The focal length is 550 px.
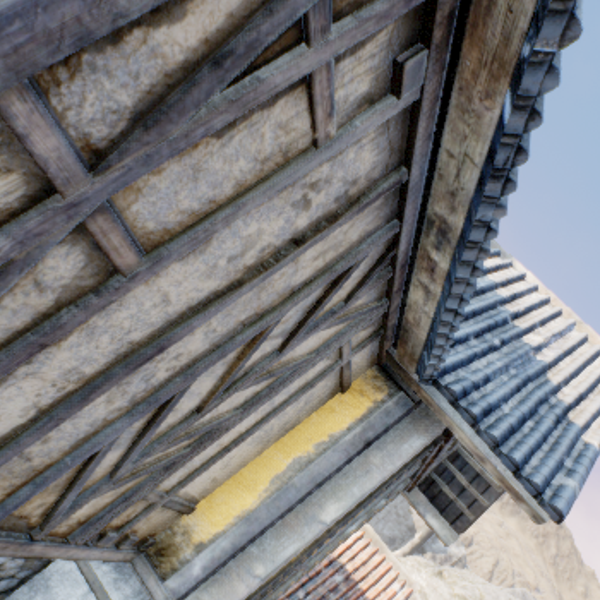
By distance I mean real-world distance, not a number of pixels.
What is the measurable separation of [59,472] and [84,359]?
83cm

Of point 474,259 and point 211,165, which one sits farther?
point 474,259

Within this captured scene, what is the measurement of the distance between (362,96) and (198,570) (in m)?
4.05

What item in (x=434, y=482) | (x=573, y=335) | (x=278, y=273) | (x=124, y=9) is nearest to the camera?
(x=124, y=9)

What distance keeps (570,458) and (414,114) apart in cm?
394

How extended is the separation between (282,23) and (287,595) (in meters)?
10.1

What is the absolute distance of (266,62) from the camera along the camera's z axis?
1.82 m

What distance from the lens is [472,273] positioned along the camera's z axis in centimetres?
306

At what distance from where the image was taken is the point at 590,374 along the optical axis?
6.54 metres

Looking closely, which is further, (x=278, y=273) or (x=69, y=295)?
(x=278, y=273)

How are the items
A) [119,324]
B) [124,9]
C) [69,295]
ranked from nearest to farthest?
1. [124,9]
2. [69,295]
3. [119,324]

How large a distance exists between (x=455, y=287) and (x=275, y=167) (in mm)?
1494

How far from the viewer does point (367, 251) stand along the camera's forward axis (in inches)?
126

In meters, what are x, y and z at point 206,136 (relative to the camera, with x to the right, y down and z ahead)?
(-0.29, -0.50, 1.81)

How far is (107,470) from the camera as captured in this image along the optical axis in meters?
3.16

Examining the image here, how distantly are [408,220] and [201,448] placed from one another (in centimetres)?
207

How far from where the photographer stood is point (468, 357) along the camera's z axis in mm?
5359

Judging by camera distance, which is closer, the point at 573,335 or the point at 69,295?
the point at 69,295

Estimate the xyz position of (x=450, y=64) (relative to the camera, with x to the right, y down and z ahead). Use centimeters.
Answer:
(63, -96, 236)

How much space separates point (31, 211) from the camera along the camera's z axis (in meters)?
1.63

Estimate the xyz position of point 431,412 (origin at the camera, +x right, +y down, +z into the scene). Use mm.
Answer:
(1276, 1099, 5149)

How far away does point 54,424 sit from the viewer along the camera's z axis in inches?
94.4

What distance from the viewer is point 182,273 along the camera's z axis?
2.30 meters
